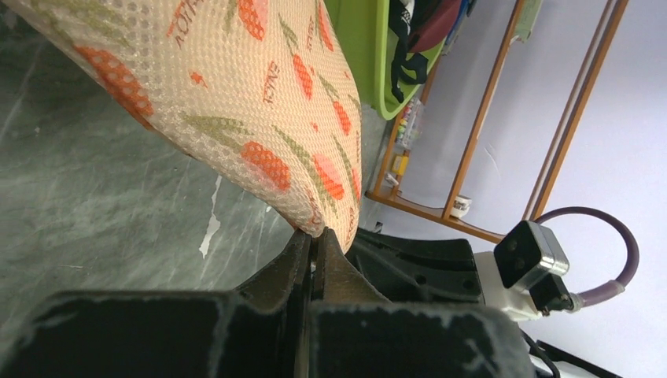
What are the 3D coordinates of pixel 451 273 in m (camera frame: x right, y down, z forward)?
(0.083, 0.058, 0.238)

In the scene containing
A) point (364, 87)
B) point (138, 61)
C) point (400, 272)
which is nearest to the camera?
point (138, 61)

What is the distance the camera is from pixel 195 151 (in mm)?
100

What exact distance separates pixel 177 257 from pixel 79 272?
7.2cm

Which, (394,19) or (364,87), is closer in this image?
(394,19)

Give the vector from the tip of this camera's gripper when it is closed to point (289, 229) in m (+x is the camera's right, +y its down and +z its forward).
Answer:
(-0.047, 0.030, 0.268)

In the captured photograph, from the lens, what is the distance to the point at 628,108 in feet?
2.209

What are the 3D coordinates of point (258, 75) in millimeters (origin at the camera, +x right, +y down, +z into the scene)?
(-26, -40, 119)

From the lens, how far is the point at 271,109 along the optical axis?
12.2 cm

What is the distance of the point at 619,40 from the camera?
2.195 ft

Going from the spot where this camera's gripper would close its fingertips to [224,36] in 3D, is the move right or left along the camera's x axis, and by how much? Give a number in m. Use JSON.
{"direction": "left", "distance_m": 0.027}

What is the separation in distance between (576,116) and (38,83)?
2.081 ft

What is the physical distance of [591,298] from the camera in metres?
0.229

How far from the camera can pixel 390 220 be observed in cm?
90.1

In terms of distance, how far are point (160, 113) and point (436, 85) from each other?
0.820 metres

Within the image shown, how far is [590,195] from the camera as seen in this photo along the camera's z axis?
713 millimetres

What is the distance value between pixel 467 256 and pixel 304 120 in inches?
6.78

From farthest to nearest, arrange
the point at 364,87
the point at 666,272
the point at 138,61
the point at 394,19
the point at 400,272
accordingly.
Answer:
the point at 666,272, the point at 364,87, the point at 394,19, the point at 400,272, the point at 138,61

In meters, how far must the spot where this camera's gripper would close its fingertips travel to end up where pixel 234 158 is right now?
0.057

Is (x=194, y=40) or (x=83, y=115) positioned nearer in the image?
(x=194, y=40)

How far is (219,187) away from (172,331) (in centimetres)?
25.5

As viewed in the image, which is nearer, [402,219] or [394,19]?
[394,19]

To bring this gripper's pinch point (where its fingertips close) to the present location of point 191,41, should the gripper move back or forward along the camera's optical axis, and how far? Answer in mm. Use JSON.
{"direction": "back", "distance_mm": 57}

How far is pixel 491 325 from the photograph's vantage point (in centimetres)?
3.2

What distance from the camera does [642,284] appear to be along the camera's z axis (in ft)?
2.274

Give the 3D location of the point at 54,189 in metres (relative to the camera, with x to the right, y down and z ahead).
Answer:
(-0.136, -0.001, 0.165)

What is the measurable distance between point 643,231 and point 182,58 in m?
0.905
